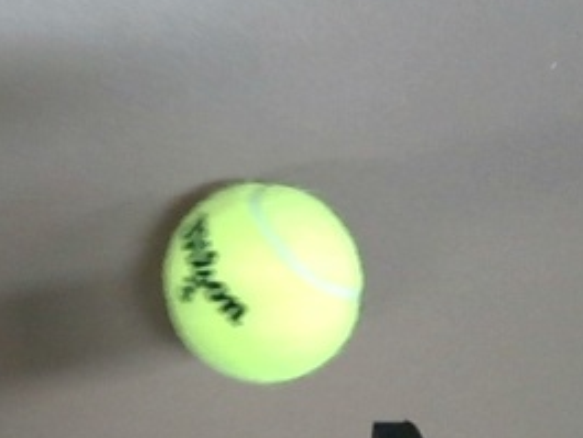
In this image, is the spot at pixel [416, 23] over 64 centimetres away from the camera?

no

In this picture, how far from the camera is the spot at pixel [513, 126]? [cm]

35.8 centimetres

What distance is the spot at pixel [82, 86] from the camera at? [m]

0.304 metres

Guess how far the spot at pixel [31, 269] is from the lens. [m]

0.313 metres

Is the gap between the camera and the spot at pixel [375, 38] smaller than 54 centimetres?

yes

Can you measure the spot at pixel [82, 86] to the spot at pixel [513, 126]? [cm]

17.5 centimetres

